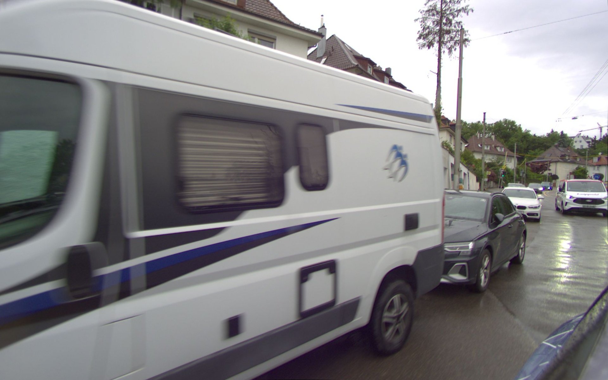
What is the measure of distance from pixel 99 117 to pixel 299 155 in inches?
49.8

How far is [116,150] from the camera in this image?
4.68 feet

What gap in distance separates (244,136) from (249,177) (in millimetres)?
253

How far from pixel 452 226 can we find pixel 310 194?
11.6 feet

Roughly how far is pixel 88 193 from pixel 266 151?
103cm

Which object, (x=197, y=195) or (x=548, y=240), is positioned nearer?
(x=197, y=195)

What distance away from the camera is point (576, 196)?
17160mm

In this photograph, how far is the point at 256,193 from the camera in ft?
6.54

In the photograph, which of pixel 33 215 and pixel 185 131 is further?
pixel 185 131

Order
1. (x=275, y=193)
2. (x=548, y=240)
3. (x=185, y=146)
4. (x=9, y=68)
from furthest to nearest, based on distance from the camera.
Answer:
(x=548, y=240), (x=275, y=193), (x=185, y=146), (x=9, y=68)

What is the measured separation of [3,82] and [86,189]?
0.55 meters

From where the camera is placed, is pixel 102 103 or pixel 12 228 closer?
pixel 12 228

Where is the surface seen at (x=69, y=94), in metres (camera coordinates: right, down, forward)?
(-1.02, -0.39, 1.40)

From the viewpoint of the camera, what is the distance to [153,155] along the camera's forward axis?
4.97 feet

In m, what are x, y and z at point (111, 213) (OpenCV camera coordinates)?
(-0.83, 0.11, 1.38)

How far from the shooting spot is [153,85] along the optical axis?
1.57 metres

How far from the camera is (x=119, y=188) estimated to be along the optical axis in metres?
1.40

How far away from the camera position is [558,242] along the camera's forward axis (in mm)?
8927

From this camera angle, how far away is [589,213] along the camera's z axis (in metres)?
17.0

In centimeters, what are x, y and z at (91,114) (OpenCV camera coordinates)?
(-92, -30, 139)

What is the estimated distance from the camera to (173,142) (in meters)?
1.58

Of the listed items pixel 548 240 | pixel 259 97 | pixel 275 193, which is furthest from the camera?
pixel 548 240

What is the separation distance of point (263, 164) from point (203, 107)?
50cm
